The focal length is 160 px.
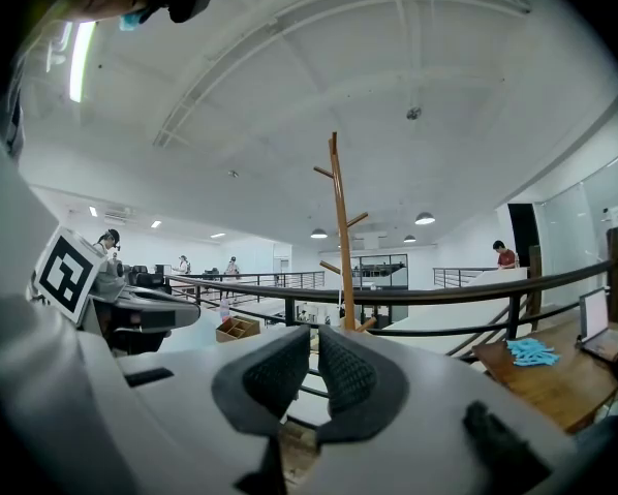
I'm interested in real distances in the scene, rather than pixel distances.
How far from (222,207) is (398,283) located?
26.455 feet

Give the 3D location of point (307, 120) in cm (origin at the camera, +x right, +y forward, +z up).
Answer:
(-3.7, 226.4, 219.3)

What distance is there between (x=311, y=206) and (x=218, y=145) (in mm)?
3277

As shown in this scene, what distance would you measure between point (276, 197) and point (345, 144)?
8.470ft

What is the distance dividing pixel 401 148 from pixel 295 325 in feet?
12.123

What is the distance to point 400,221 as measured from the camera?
234.11 inches

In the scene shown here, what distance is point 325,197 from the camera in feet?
15.524

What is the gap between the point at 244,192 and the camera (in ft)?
12.864

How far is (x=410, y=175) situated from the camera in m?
3.387

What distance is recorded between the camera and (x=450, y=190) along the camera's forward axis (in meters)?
3.588

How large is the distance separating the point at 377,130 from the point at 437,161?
1.782 metres

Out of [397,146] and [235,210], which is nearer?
[397,146]

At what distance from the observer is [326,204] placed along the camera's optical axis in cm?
493.6

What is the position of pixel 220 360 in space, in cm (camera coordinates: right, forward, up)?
(-4.4, 6.1, -5.5)

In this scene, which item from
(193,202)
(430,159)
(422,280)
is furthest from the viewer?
(422,280)

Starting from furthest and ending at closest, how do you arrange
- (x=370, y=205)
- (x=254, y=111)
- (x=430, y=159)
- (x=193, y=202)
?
(x=370, y=205)
(x=193, y=202)
(x=430, y=159)
(x=254, y=111)

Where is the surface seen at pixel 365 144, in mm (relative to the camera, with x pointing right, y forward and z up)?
(1131, 2727, 2102)

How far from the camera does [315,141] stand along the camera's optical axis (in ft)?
8.970

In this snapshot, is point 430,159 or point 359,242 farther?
point 359,242

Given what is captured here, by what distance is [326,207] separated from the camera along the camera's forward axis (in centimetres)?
510.9

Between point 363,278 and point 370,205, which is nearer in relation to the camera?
point 370,205

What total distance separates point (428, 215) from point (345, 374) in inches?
180.64

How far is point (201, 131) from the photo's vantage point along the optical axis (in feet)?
7.174
